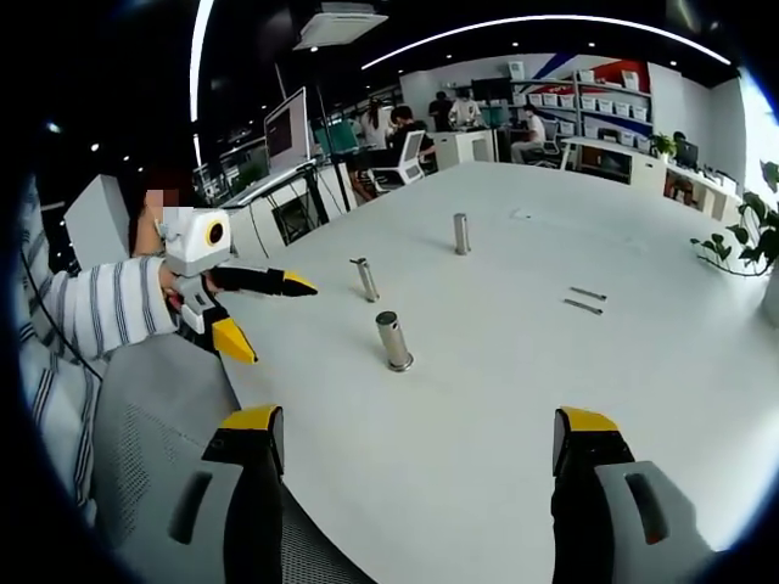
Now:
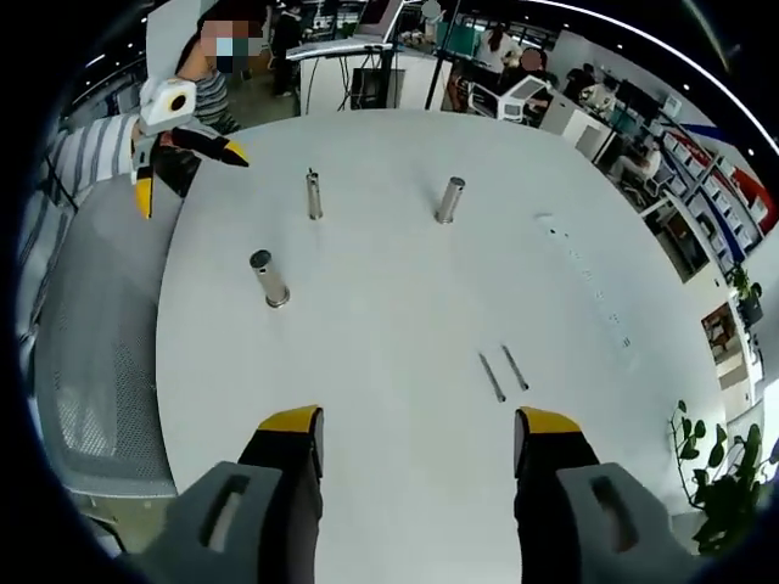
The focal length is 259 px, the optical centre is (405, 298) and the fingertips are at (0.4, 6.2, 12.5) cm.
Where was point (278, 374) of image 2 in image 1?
[457, 408]
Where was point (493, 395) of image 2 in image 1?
[593, 314]
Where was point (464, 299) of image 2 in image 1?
[524, 281]
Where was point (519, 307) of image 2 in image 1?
[556, 265]
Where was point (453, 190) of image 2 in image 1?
[460, 223]
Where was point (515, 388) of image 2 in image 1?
[599, 302]
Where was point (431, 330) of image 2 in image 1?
[525, 308]
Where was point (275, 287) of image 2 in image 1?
[400, 349]
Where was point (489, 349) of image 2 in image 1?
[566, 294]
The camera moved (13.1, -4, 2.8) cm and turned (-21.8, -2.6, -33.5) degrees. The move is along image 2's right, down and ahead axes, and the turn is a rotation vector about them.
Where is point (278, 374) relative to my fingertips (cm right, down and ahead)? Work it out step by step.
In image 1: (457, 408)
Lens distortion: too large to triangulate
Depth ≈ 20.5 cm
Right of the camera ≈ -11.4 cm
Down from the camera ≈ 6.8 cm
Offset = (right, down, depth) − fingertips = (-11.4, 6.8, 20.5) − (0.4, 6.2, 12.5) = (-11.8, 0.6, 8.0) cm
Would the fingertips close on that exact spot? no
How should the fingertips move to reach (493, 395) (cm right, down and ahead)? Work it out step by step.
In image 1: (593, 314)
Lens distortion: too large to triangulate
Depth ≈ 22.6 cm
Right of the camera ≈ 8.4 cm
Down from the camera ≈ 9.3 cm
Offset = (right, down, depth) − fingertips = (8.4, 9.3, 22.6) − (0.4, 6.2, 12.5) = (8.0, 3.1, 10.1) cm
Would the fingertips close on that exact spot? no
